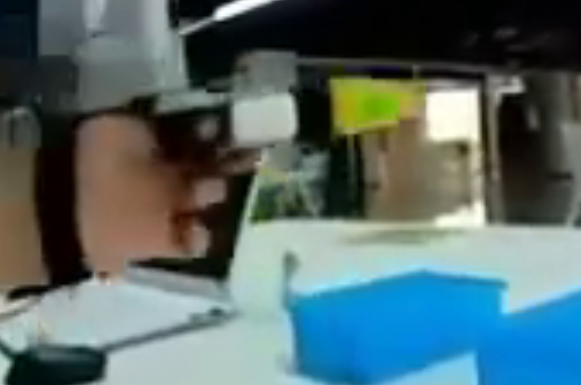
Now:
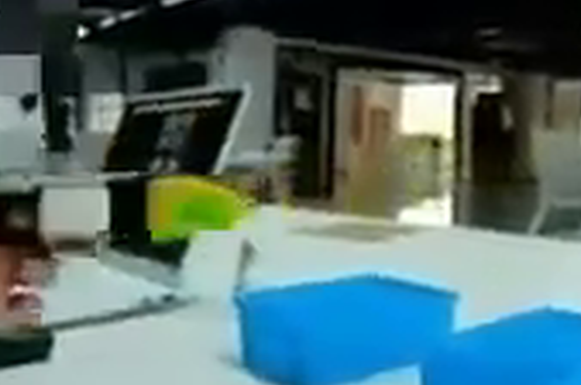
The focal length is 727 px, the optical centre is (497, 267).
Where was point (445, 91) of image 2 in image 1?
[468, 95]
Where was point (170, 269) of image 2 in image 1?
[216, 284]
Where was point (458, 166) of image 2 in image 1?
[488, 169]
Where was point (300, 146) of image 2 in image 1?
[329, 162]
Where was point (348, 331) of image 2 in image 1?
[400, 325]
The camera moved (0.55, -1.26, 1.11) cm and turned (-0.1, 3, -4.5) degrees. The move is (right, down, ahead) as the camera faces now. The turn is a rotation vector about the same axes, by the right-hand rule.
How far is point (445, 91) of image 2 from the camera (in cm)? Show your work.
In image 1: (468, 95)
Lens distortion: small
With the camera's turn undone = (468, 95) rotated by (0.1, -3, 4.5) degrees = (443, 90)
Parallax in x = 443 − 445 = -2 px, too small to triangulate
Depth by eye ≈ 464.2 cm
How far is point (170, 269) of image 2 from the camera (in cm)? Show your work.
In image 1: (216, 284)
Lens distortion: too large to triangulate
Depth by eye ≈ 74.6 cm
